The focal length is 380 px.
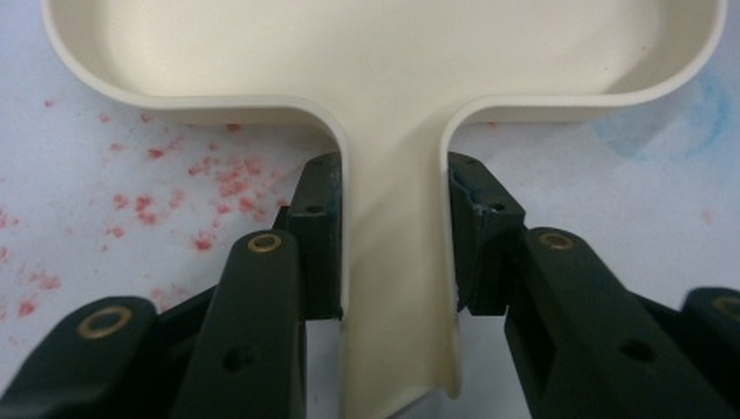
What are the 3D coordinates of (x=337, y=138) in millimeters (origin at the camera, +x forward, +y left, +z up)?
(91, 8, 17)

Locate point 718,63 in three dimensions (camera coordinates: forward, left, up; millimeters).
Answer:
(118, -109, 46)

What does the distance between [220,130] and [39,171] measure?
2.13 inches

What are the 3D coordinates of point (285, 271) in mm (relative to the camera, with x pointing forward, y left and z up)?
(65, 14, -11)

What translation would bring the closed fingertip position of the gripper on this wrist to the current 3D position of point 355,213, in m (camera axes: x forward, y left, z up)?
(-0.008, 0.009, -0.006)

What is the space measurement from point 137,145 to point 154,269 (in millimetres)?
37

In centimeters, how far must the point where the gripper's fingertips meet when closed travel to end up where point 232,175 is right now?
4.5

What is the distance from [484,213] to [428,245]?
0.030 meters

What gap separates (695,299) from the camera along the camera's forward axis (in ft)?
0.199

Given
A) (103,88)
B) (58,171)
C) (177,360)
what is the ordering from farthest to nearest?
1. (58,171)
2. (103,88)
3. (177,360)

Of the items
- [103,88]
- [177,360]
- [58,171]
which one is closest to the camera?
[177,360]

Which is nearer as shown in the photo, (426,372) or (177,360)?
(177,360)

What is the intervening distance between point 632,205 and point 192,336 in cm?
12.2

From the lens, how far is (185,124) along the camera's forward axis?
0.364 feet

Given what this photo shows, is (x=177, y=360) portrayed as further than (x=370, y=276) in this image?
No

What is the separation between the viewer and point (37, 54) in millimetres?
115

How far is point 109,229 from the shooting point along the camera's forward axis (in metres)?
0.108

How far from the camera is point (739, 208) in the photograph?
4.46 inches

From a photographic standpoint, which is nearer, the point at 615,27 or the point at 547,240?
the point at 547,240

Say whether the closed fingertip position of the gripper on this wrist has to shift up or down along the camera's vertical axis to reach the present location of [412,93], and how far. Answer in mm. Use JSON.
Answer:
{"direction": "up", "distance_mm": 28}

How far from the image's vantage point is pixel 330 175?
8.7cm

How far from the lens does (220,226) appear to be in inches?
4.30

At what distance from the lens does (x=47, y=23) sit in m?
0.091

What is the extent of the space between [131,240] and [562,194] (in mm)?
127

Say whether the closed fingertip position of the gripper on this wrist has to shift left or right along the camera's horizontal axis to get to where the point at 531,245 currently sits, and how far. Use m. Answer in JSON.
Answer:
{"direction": "right", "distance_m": 0.025}

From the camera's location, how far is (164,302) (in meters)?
0.107

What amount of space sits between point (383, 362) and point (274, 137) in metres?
0.069
